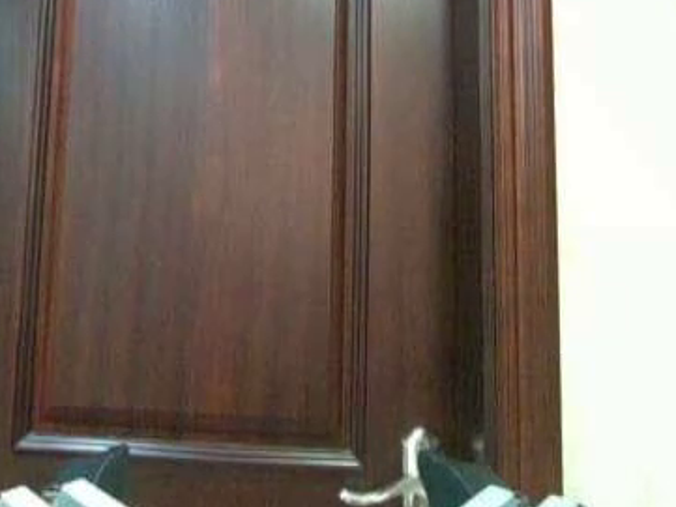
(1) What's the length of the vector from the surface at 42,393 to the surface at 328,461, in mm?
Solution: 364mm
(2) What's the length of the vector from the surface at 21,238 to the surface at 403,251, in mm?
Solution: 489mm
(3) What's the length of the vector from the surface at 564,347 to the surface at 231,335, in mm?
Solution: 380mm
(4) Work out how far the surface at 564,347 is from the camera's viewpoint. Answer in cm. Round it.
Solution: 70cm
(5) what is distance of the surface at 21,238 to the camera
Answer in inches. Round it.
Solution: 29in
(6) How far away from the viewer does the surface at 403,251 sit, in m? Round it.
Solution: 0.79m
